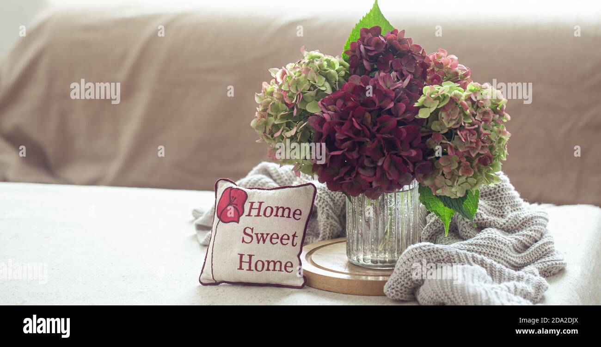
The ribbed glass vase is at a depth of 1.55 m.
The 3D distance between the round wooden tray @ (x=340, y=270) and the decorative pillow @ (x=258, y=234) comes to 0.15 m.
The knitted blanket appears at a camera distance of 1.51 m.
